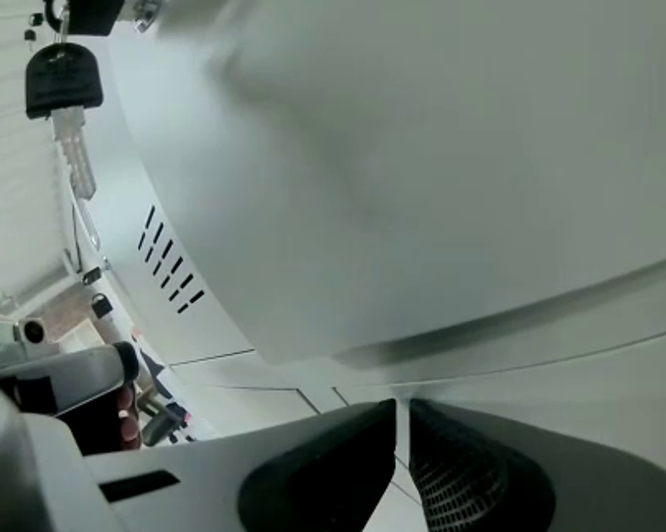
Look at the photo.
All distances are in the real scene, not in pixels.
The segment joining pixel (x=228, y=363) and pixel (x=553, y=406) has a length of 19.3 cm.
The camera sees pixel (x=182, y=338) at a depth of 21.0 cm.
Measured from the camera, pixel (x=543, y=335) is 5.2 cm away.
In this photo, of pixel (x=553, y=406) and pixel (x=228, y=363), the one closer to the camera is pixel (x=553, y=406).
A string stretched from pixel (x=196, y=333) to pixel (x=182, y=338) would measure 4.4 cm.
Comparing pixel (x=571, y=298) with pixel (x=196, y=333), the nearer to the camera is pixel (x=571, y=298).
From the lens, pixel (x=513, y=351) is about 5.9 cm away.
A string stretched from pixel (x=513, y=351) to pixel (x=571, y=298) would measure 2.5 cm.
